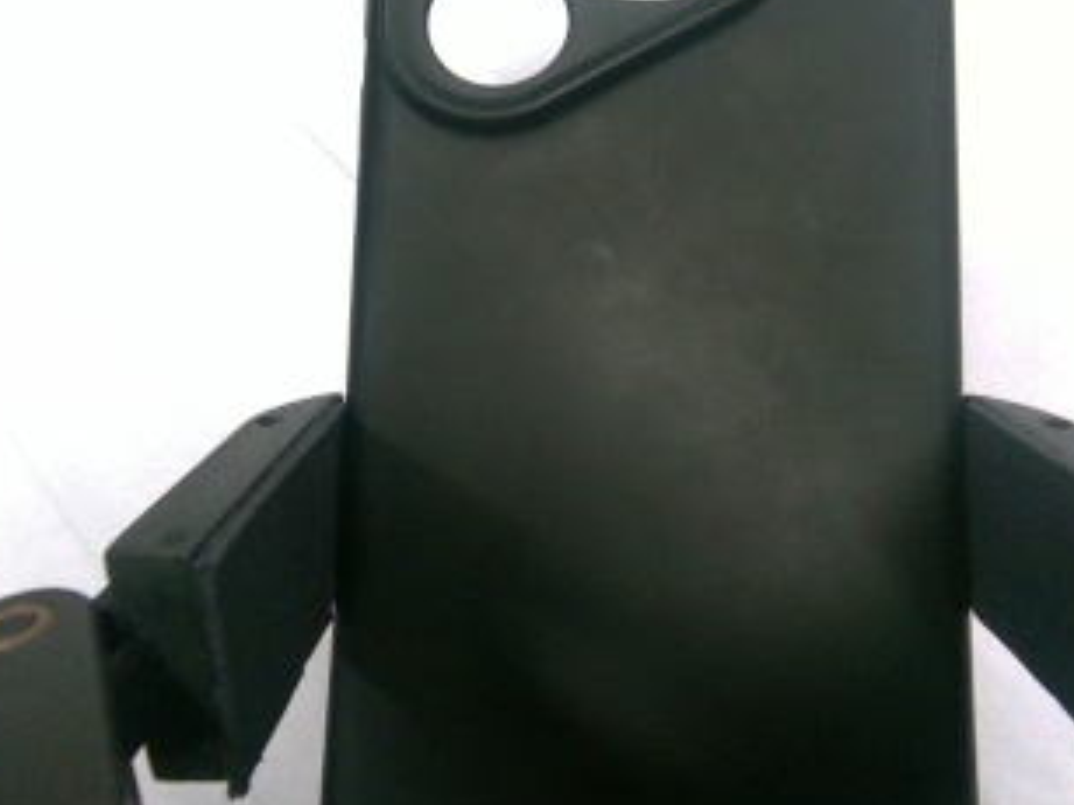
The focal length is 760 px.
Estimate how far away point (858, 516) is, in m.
0.084
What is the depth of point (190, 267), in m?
0.169
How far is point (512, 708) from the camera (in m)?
0.082
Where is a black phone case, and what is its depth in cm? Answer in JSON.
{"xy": [652, 631], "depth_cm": 8.3}
